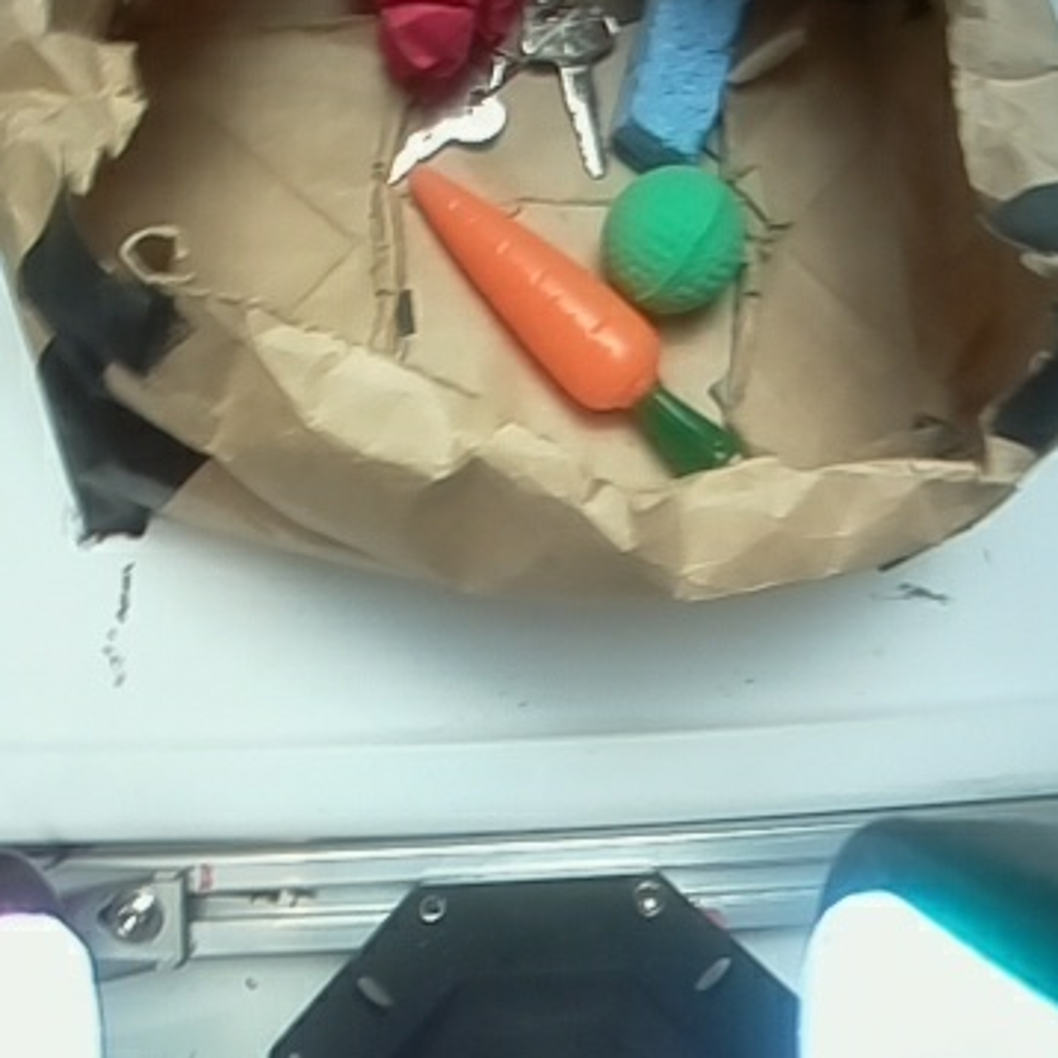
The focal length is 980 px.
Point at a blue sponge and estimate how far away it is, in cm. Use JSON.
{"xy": [663, 116], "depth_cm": 28.0}
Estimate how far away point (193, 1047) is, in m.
0.278
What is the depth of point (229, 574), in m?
0.289
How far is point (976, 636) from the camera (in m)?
0.291
